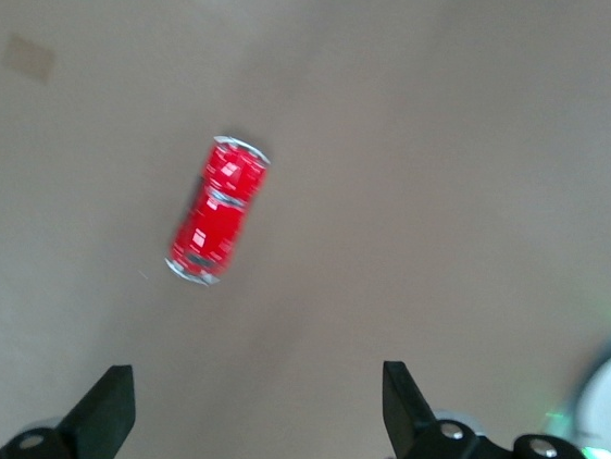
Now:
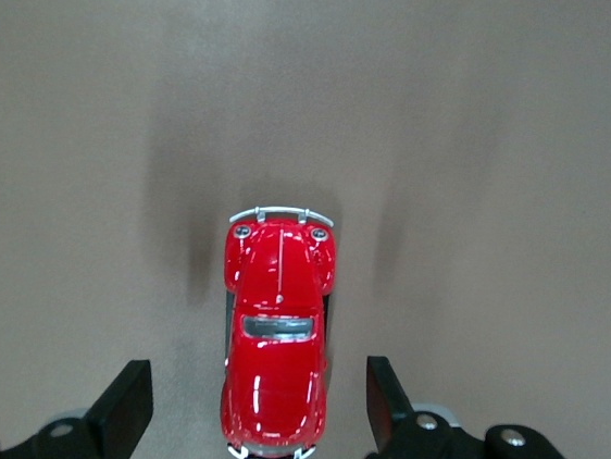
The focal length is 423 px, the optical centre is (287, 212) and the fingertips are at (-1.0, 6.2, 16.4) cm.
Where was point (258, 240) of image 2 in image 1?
[229, 155]
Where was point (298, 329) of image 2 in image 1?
[239, 205]
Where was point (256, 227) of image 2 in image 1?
[229, 148]
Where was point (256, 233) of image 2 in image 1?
[228, 151]
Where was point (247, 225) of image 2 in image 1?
[225, 145]
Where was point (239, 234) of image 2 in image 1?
[220, 148]
